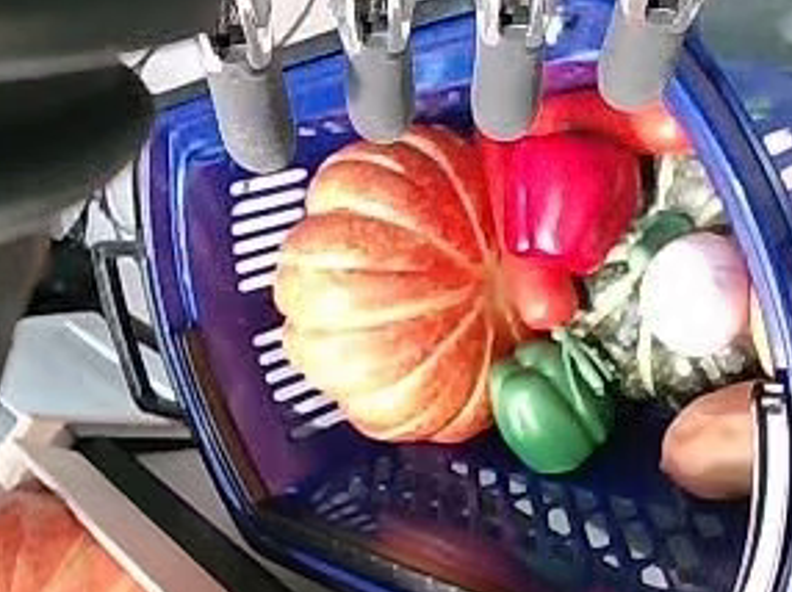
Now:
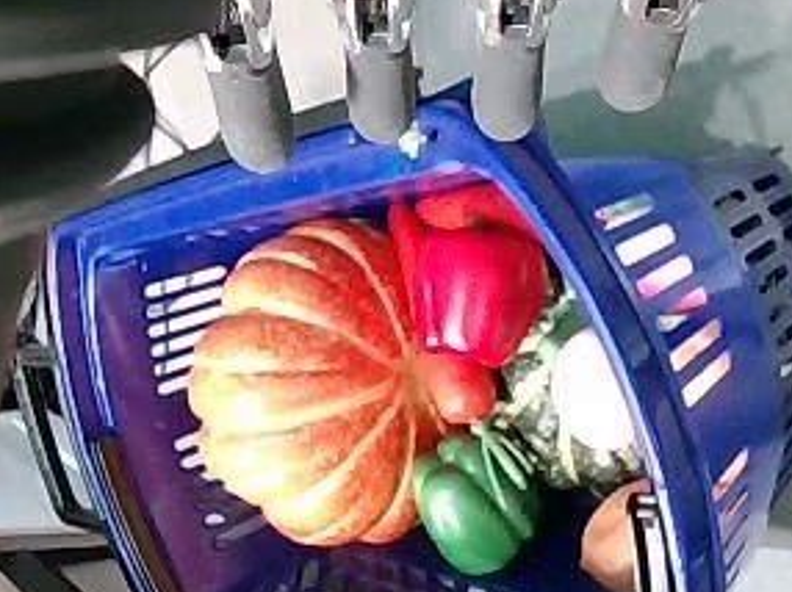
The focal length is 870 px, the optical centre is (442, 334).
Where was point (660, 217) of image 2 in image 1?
[780, 122]
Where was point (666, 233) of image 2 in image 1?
[787, 137]
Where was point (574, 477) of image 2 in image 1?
[649, 387]
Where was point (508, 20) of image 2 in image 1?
on the gripper
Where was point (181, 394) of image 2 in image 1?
[263, 291]
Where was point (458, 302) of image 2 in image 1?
[553, 206]
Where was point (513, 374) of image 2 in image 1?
[596, 284]
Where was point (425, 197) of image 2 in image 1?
hidden
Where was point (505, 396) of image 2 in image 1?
[586, 306]
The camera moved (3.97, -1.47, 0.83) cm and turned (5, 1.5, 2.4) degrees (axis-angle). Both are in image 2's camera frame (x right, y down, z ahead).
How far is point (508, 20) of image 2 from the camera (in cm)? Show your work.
In image 1: it moves with the camera, so can't triangulate
Depth ≈ 16.1 cm
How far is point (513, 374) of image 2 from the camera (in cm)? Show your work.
In image 1: (596, 284)
Lens distortion: small
With the camera's turn undone = (596, 284) rotated by (-5, -1.5, -2.4) degrees = (572, 354)
Parallax in x = 572 - 513 = 59 px
Pixels from centre = 572 - 442 = 130 px
Depth = (focal length × move right - pixels from centre × move ahead) / parallax = (870 × 3.97 - 130 × 0.83) / 59 = (3453.9 - 107.9) / 59 = 3346 / 59 = 56.7 cm
